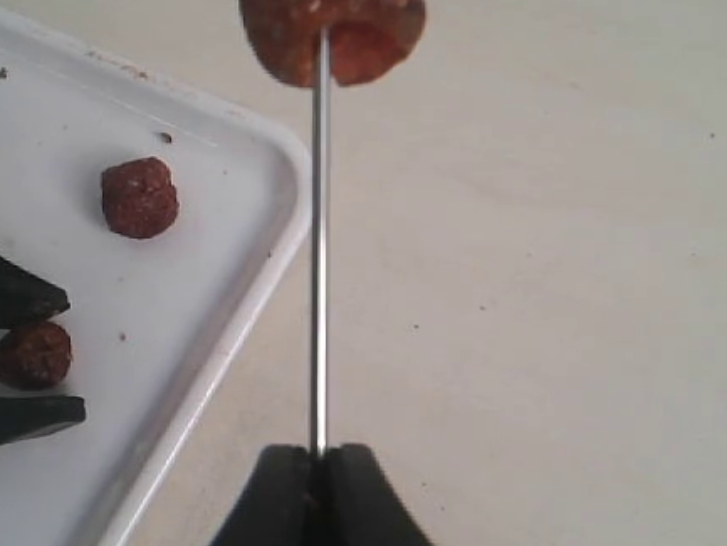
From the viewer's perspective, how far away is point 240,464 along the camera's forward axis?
9.88 inches

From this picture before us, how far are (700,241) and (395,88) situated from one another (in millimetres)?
109

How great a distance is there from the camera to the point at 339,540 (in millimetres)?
91

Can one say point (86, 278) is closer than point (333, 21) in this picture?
No

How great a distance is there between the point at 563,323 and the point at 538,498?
5.1cm

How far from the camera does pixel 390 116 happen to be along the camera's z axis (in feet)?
0.932

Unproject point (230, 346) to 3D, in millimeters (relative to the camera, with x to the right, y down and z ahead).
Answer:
(-41, 23, 256)

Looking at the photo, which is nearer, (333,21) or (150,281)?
(333,21)

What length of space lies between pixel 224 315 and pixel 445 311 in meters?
0.071

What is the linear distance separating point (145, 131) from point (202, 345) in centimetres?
8.7

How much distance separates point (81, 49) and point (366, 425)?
179mm

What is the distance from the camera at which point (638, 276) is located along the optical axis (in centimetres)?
25.0

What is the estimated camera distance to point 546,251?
257mm

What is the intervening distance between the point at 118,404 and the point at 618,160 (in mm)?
176

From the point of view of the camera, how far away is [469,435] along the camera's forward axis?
0.794ft

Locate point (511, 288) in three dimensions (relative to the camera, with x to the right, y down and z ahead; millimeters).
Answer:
(45, 5, 255)

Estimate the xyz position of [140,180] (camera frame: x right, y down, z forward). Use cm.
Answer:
(-7.2, -3.0, 26.5)

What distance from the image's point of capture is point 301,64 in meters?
0.113

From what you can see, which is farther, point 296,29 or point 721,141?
point 721,141

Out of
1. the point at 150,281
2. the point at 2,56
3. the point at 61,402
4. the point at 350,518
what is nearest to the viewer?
the point at 350,518

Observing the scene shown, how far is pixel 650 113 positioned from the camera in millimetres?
268

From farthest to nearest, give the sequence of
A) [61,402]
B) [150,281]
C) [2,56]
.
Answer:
[2,56], [150,281], [61,402]

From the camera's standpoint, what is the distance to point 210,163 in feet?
0.947
